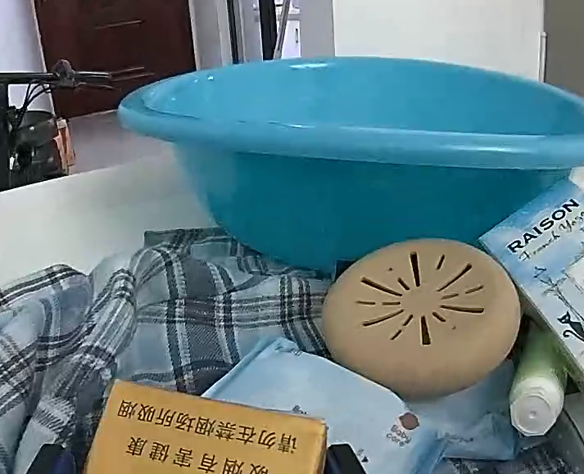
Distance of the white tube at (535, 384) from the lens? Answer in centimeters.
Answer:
15.9 cm
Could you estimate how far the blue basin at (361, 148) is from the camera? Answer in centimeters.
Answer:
19.9 cm
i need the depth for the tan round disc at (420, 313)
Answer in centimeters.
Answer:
19.2 cm
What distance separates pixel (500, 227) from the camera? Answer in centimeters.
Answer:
21.8 cm
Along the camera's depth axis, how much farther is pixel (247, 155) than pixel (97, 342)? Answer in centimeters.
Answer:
6.8 cm
